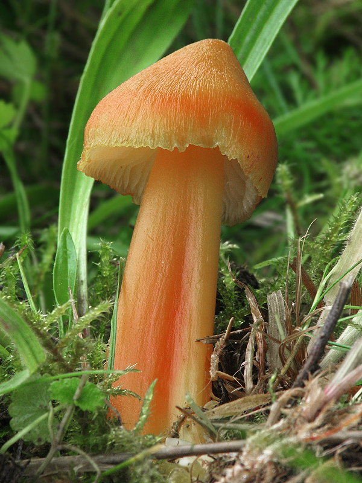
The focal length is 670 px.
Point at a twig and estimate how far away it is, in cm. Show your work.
Pixel: (123, 457)
Endpoints: (18, 463), (244, 445)
Span in the image = √((244 − 18)² + (463 − 445)²) = 227 px
Physical span ≈ 3.6 cm
Distance from the camera = focal length × physical span / span in the image = 670 × 3.6 / 227 = 10.6 cm
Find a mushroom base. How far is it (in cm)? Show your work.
Pixel: (171, 285)
Endpoints: (152, 430), (190, 145)
Span in the image = √((190 − 152)² + (430 − 145)²) = 288 px
Physical span ≈ 5.6 cm
Distance from the camera = focal length × physical span / span in the image = 670 × 5.6 / 288 = 13.0 cm
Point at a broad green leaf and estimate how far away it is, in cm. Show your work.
Pixel: (64, 268)
Endpoints: (62, 304), (67, 228)
Span in the image = √((67 − 62)² + (304 − 228)²) = 76 px
Physical span ≈ 1.6 cm
Distance from the camera = focal length × physical span / span in the image = 670 × 1.6 / 76 = 14.1 cm
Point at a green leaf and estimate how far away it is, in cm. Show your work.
Pixel: (114, 316)
Endpoints: (110, 368), (120, 257)
Span in the image = √((120 − 110)² + (368 − 257)²) = 111 px
Physical span ≈ 2.1 cm
Distance from the camera = focal length × physical span / span in the image = 670 × 2.1 / 111 = 12.7 cm
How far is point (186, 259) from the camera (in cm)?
13.1
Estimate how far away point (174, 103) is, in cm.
11.7
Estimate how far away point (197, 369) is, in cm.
12.7
